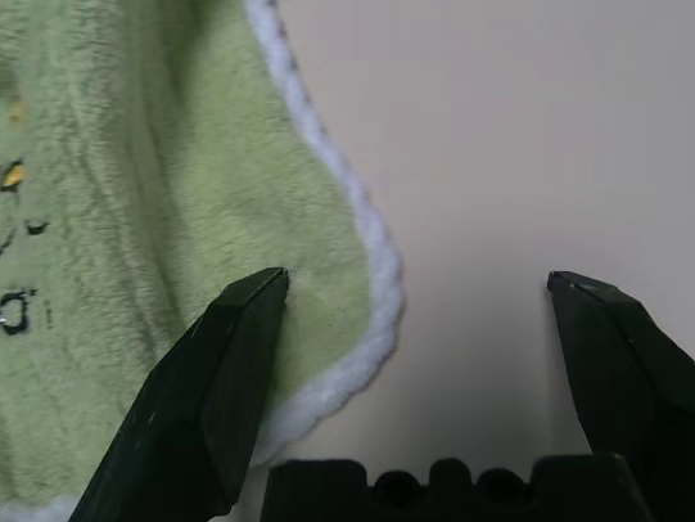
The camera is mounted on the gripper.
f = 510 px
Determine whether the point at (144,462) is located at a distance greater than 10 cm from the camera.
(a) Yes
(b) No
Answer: b
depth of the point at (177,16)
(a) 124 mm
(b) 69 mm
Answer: a
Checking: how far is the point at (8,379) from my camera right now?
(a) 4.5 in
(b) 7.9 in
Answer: a
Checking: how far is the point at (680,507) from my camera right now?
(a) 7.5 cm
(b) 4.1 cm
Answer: a
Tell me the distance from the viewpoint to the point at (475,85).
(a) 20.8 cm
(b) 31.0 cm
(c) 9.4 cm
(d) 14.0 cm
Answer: d
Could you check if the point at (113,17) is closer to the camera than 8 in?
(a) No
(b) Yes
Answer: b
